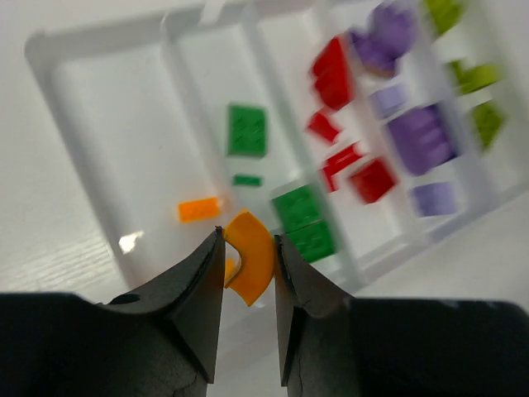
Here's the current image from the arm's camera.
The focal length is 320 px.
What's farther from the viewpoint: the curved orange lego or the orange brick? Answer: The orange brick
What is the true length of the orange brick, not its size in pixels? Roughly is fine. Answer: 3 cm
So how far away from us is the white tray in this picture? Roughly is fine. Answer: 23 cm
